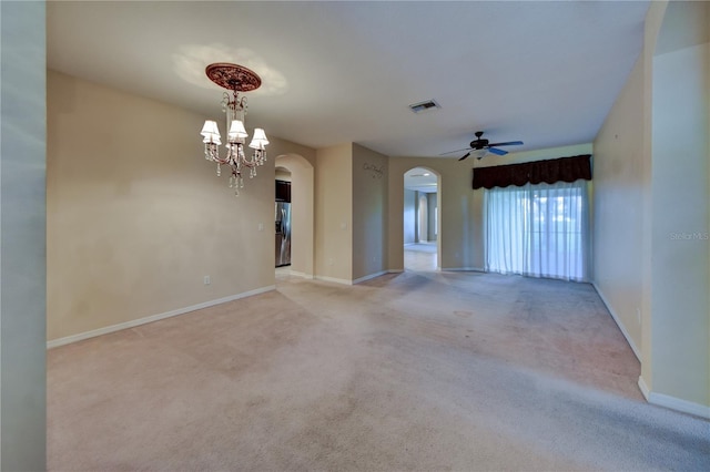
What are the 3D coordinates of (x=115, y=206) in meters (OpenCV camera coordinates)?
(-2.65, -0.33, 3.23)

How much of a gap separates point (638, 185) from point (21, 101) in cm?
376

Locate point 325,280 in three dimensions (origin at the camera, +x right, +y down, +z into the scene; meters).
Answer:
(-0.59, 0.90, 5.84)

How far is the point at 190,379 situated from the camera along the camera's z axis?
226cm

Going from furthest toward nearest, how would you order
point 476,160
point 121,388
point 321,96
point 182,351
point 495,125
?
point 476,160 > point 495,125 > point 321,96 > point 182,351 > point 121,388

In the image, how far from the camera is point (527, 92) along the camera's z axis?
130 inches

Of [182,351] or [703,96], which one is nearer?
[703,96]

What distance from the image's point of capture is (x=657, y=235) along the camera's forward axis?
190 cm

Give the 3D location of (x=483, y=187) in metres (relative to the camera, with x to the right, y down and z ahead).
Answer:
(2.93, -1.10, 6.65)

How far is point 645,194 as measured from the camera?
2.05 metres

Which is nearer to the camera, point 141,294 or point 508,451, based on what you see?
point 508,451

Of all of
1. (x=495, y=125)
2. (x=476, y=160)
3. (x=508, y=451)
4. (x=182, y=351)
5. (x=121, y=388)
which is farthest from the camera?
(x=476, y=160)

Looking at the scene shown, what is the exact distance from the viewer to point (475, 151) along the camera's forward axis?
475cm

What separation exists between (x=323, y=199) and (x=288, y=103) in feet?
8.17

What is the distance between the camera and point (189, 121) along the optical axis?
3828 mm

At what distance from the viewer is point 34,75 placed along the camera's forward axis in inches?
22.4

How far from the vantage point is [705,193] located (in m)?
1.79

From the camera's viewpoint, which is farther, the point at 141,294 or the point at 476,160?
the point at 476,160

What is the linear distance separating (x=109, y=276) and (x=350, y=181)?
3.77m

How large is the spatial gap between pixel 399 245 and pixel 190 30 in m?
5.45

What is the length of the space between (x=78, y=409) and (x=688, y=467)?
3523 millimetres

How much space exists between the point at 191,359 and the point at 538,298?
4.71 m

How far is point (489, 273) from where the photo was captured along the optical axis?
655 centimetres
